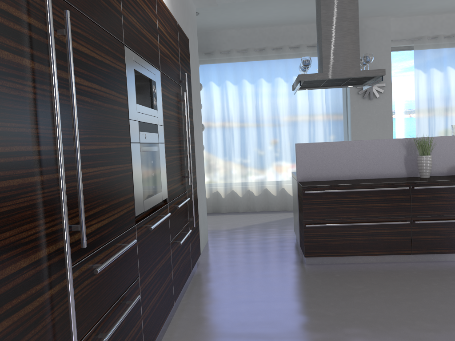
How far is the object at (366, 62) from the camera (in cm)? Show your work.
Opposite edges: (368, 53), (368, 70)
Physical size ≈ 19.6 cm
Apparent size = 70 - 53 = 17 px
Focal length ≈ 390 px
Depth = focal length × physical size / apparent size = 390 × 19.6 / 17 = 449.6 cm
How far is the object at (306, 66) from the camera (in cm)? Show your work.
Opposite edges: (307, 56), (303, 73)
Physical size ≈ 21.5 cm
Apparent size = √((307 - 303)² + (73 - 56)²) = 17 px
Depth = focal length × physical size / apparent size = 390 × 21.5 / 17 = 493.2 cm
